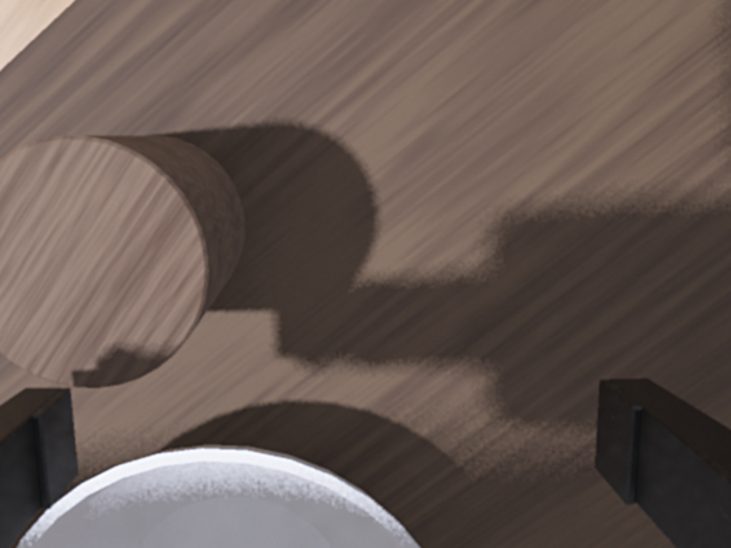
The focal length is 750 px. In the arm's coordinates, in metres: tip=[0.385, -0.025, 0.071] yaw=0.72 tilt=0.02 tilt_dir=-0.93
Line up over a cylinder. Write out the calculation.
Cylinder: pixel (97, 254)
Spot straight below the gripper: (330, 324)
Offset right in the picture: about -0.043 m
Offset up in the picture: about 0.030 m
Picture right, in the arm's axes = (cos(yaw), sin(yaw)) = (cos(0.72), sin(0.72)) = (0.752, 0.659)
Picture up, in the arm's axes = (-sin(yaw), cos(yaw)) = (-0.659, 0.752)
Move = offset right * picture right + offset up * picture up = -0.043 * (0.752, 0.659) + 0.030 * (-0.659, 0.752) = (-0.052, -0.006) m
Target = tip + move = (0.385, -0.025) + (-0.052, -0.006) = (0.333, -0.031) m
Length of the move = sqrt((-0.052)^2 + (-0.006)^2) = 0.052 m
Lined up already (within 0.02 m)? 0.052 >= 0.02, so no
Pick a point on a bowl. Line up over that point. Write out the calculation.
Bowl: pixel (218, 529)
Spot straight below the gripper: (330, 324)
Offset right in the picture: about -0.034 m
Offset up in the picture: about -0.061 m
Picture right, in the arm's axes = (cos(yaw), sin(yaw)) = (cos(0.72), sin(0.72)) = (0.752, 0.659)
Picture up, in the arm's axes = (-sin(yaw), cos(yaw)) = (-0.659, 0.752)
Move = offset right * picture right + offset up * picture up = -0.034 * (0.752, 0.659) + (-0.061) * (-0.659, 0.752) = (0.015, -0.068) m
Target = tip + move = (0.385, -0.025) + (0.015, -0.068) = (0.400, -0.093) m
Length of the move = sqrt(0.015^2 + (-0.068)^2) = 0.070 m
Lined up already (within 0.02 m)? 0.070 >= 0.02, so no
